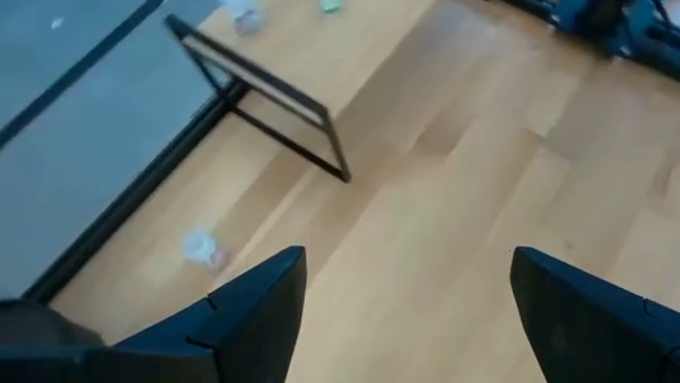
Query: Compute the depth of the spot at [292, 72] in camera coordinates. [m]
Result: Approximately 0.430 m.
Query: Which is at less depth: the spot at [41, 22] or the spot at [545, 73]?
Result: The spot at [545, 73] is the nearer one.
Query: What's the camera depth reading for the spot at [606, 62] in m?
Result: Depth: 0.573 m.
